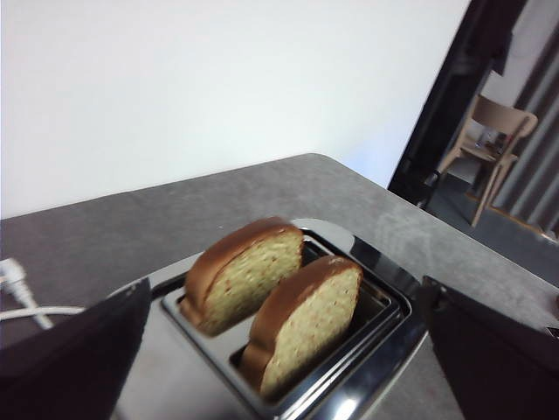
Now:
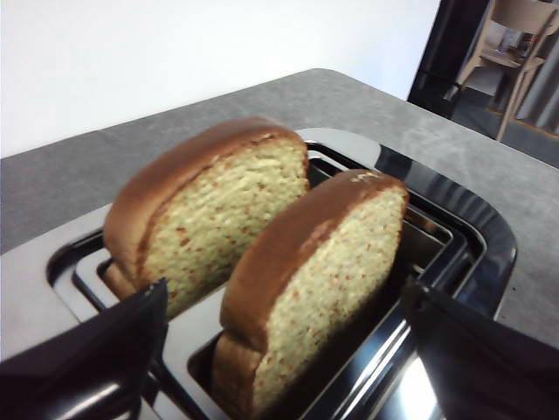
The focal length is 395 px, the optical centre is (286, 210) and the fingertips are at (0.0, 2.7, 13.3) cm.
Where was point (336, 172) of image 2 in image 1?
[320, 253]
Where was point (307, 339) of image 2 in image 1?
[294, 356]
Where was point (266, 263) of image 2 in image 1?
[278, 304]
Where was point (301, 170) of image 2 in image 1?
[298, 250]
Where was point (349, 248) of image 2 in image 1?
[323, 301]
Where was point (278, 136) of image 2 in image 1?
[288, 230]
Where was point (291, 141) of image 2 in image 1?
[295, 233]
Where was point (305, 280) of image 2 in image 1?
[297, 317]
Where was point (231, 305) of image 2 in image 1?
[258, 326]
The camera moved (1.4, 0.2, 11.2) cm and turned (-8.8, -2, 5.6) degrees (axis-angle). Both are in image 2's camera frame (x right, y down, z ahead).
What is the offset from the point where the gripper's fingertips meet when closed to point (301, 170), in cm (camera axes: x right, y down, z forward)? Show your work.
In image 1: (298, 250)
Lens distortion: small
Corrected for the turn = (298, 250) rotated by (8.8, 2, -5.6) degrees = (313, 187)
Shift in y = 187 - 170 = 17 px
Pixels from centre = 187 - 210 = -23 px
Depth = (focal length * move down - pixels from centre * move ahead) / shift = (395 * 0.2 - (-23) * 11.2) / 17 = (79 - (-257.6)) / 17 = 336.6 / 17 = 19.8 cm
Right of the camera = (x - centre x) * depth / focal length = (301 - 286) * 19.8 / 395 = 0.8 cm
Down from the camera = (y - centre y) * depth / focal length = (170 - 210) * 19.8 / 395 = -2.0 cm
From the fingertips = (right, down, depth) - fingertips = (0.8, -2.0, 19.8) - (0.0, 2.7, 13.3) = (0.8, -4.7, 6.5) cm
Would the fingertips close on that exact spot? no
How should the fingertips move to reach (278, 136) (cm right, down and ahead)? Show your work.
In image 1: (288, 230)
Lens distortion: small
Corrected for the turn = (288, 230) rotated by (8.8, 2, -5.6) degrees = (301, 168)
Shift in y = 168 - 136 = 32 px
Pixels from centre = 168 - 210 = -42 px
Depth = (focal length * move down - pixels from centre * move ahead) / shift = (395 * 0.2 - (-42) * 11.2) / 32 = (79 - (-470.4)) / 32 = 549.4 / 32 = 17.2 cm
Right of the camera = (x - centre x) * depth / focal length = (278 - 286) * 17.2 / 395 = -0.3 cm
Down from the camera = (y - centre y) * depth / focal length = (136 - 210) * 17.2 / 395 = -3.2 cm
From the fingertips = (right, down, depth) - fingertips = (-0.3, -3.2, 17.2) - (0.0, 2.7, 13.3) = (-0.3, -5.9, 3.9) cm
Would the fingertips close on that exact spot? no
